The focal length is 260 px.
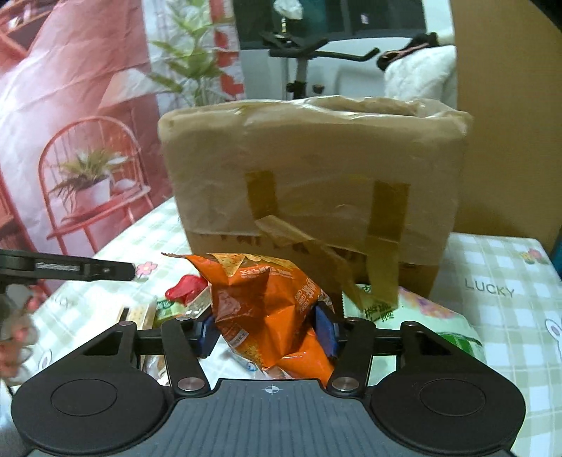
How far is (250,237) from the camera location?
0.905ft

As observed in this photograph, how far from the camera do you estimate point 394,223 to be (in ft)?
0.651

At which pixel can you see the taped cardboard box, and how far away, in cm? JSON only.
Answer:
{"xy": [316, 169], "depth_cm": 20.1}

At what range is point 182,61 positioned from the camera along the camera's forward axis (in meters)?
0.797

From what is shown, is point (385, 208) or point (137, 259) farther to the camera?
point (137, 259)

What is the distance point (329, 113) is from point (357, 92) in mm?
1280

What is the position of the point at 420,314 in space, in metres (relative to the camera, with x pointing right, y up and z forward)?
(0.111, -0.049, 0.166)

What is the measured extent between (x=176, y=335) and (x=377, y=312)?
153 millimetres

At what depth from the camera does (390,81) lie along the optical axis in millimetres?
663

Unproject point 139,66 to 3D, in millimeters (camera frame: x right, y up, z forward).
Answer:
(-479, 664, 707)

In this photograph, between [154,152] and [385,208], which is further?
[154,152]

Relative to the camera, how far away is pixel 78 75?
1.891 ft

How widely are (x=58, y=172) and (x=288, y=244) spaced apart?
3.027 ft

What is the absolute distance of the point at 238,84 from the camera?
3.228 ft

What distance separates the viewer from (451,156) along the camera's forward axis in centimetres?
14.9

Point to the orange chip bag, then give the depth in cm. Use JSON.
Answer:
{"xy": [270, 309], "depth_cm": 11.7}

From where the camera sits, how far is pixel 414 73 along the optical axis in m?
0.537

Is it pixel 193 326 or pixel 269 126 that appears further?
pixel 269 126

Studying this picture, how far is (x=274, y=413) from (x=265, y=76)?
5.656ft
